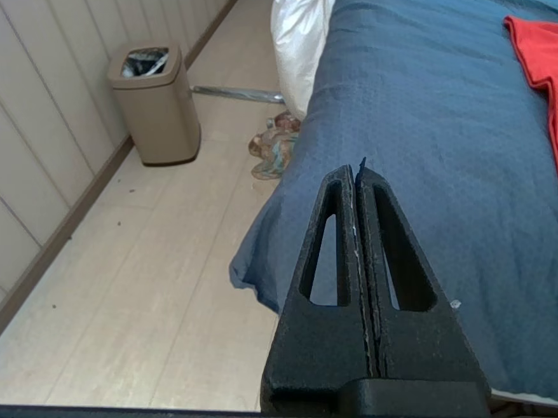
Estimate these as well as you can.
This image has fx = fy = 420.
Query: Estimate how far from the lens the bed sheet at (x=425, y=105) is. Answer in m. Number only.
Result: 0.392
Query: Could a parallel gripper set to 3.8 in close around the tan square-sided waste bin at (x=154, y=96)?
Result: nope
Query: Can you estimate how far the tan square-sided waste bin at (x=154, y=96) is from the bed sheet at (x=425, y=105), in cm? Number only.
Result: 80.6
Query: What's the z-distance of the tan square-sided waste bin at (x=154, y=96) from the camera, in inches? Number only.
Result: 39.6
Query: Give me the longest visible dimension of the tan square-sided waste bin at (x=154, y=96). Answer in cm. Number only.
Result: 32.8
